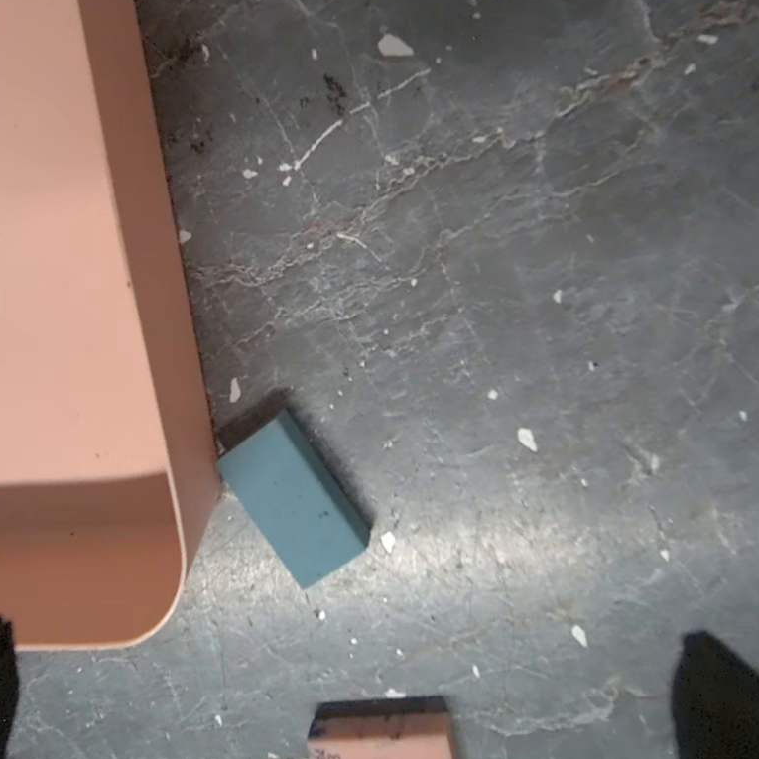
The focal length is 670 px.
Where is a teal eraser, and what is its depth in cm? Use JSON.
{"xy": [304, 514], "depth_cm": 19.4}
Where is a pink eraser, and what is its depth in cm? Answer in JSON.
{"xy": [383, 758], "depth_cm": 20.2}
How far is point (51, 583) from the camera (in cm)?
20.4
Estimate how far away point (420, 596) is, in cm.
20.2
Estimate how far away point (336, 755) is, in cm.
20.5
